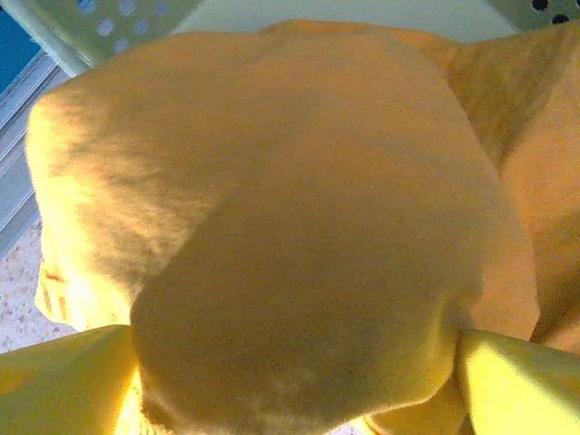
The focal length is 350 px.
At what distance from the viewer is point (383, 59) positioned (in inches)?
4.80

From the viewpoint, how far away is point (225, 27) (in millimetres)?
210

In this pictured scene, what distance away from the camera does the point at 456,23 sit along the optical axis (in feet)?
0.67

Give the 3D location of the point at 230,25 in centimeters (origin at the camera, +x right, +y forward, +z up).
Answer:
(-3.6, 21.0, 11.5)

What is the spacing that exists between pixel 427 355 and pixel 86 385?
0.245ft

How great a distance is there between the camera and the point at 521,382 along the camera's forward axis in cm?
6.8

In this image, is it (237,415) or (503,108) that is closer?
(237,415)

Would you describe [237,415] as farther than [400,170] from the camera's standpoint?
No

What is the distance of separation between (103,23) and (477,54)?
0.17 meters

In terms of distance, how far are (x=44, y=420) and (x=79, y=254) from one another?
4.3 centimetres

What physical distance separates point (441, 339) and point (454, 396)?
18 mm

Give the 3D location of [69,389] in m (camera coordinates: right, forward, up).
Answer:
(-0.044, 0.069, -0.034)

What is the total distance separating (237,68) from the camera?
0.363ft

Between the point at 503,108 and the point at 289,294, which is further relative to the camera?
the point at 503,108

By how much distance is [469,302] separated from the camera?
85 millimetres

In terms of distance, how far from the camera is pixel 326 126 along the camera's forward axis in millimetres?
100

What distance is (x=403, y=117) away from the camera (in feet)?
0.36

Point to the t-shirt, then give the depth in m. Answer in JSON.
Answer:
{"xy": [291, 208], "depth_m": 0.090}
